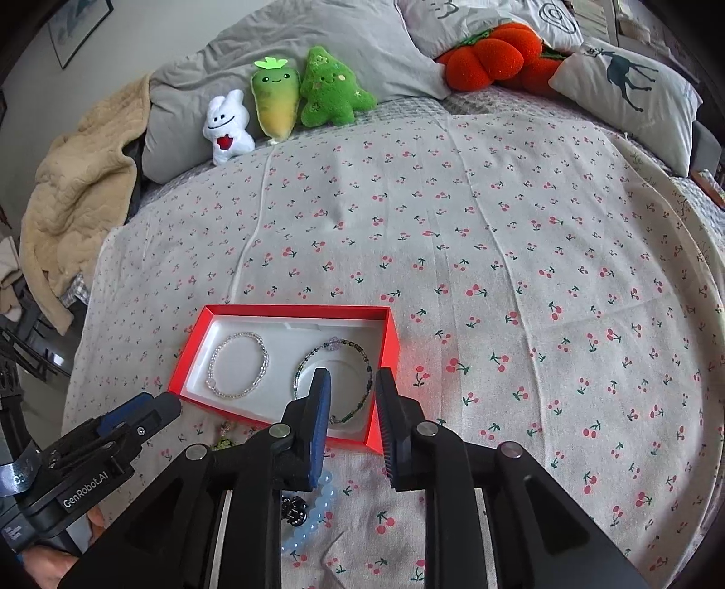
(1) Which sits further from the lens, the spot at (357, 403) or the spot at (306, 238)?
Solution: The spot at (306, 238).
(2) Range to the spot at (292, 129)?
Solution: Roughly 55.1 centimeters.
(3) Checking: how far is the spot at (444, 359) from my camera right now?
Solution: Roughly 20.9 centimeters.
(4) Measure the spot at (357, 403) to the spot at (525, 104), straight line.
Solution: Roughly 67.3 centimeters.
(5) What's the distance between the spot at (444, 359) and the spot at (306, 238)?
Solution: Roughly 20.5 centimeters.
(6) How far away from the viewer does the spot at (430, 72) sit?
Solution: Roughly 50.4 centimeters.
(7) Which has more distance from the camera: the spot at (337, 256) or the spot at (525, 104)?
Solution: The spot at (525, 104).
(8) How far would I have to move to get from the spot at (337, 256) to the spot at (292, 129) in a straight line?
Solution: Roughly 46.8 centimeters.
